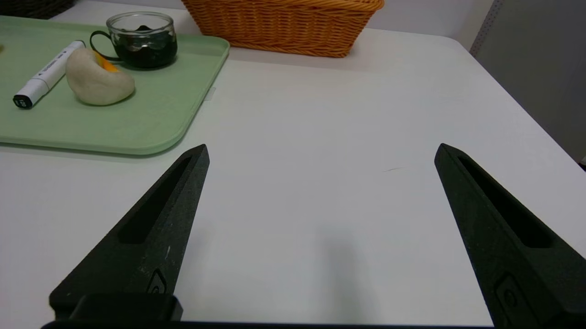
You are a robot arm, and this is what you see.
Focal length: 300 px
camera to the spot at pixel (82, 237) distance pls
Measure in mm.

About 197 mm.

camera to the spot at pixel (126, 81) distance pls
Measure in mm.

About 306 mm.

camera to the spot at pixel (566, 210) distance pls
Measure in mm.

About 251 mm.

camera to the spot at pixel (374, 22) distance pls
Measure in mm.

About 571 mm.

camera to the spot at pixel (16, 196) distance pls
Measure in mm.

About 217 mm.

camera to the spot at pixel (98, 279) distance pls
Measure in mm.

About 63 mm.

